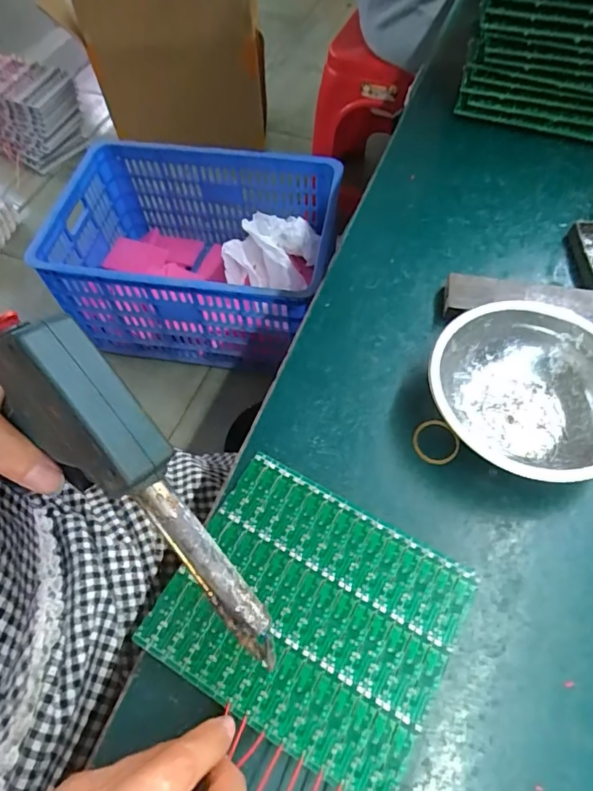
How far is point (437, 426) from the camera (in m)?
0.33
